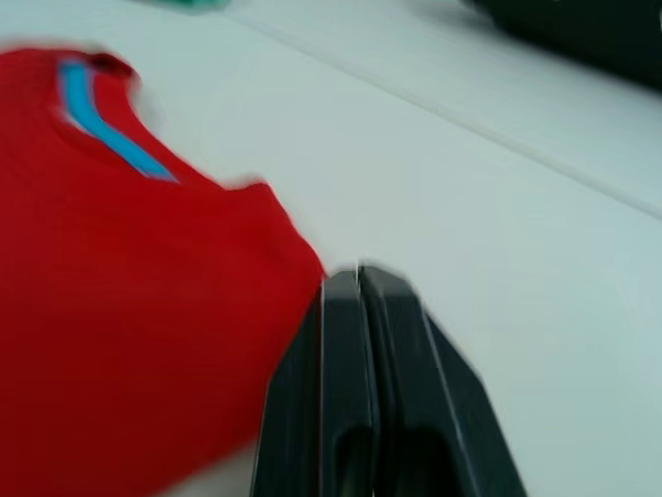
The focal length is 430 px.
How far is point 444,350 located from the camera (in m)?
0.067

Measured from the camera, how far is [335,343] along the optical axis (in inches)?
2.56

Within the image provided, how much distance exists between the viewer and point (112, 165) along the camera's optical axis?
15.5 cm

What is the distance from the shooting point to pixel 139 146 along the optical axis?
16.8 centimetres

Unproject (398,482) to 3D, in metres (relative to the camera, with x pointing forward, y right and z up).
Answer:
(0.060, 0.009, -0.032)

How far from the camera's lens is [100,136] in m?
0.167

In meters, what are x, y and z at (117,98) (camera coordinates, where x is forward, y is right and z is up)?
(0.191, -0.096, 0.067)

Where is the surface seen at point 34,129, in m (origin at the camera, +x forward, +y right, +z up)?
(0.165, -0.115, 0.046)

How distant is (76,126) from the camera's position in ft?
0.555

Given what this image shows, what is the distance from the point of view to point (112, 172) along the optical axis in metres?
0.151

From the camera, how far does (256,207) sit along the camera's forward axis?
14.2cm

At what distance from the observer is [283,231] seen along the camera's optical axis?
0.443 feet
